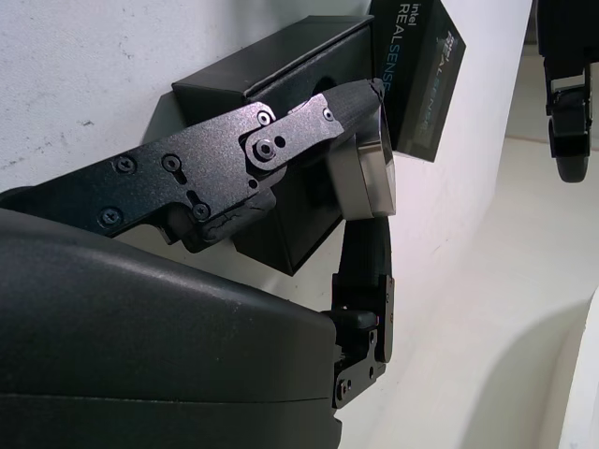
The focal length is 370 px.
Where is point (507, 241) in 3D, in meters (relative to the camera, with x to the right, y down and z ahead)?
(0.592, 0.048, 1.080)

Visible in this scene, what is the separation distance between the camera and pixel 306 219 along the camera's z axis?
164 mm

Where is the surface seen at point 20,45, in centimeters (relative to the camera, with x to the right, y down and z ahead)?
(-7.6, -4.8, 9.7)

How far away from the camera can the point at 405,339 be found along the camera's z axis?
591 mm

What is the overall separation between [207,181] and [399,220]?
0.34 meters

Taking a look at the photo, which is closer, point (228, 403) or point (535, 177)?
point (228, 403)

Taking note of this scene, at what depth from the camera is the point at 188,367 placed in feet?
0.20

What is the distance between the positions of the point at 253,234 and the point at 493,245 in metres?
1.08

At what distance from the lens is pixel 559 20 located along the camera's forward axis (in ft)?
0.68

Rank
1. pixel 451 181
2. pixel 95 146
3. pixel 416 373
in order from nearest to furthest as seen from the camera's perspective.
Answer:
pixel 95 146 → pixel 451 181 → pixel 416 373

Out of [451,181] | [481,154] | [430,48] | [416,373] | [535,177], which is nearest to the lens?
[430,48]

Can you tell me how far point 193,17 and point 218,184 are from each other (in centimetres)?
8.6

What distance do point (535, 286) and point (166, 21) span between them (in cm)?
113.1

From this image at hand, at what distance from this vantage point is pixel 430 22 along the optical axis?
0.21m

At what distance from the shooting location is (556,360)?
2.973 feet

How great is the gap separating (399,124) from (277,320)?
0.580 feet

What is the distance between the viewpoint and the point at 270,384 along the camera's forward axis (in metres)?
0.07

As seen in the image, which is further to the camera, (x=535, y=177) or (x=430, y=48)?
(x=535, y=177)

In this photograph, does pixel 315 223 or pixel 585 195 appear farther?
pixel 585 195

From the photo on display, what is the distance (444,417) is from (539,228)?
61.4cm

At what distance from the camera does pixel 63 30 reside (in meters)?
0.10

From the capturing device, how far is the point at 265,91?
4.73 inches

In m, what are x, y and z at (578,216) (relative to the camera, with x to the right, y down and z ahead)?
(0.805, -0.027, 1.080)
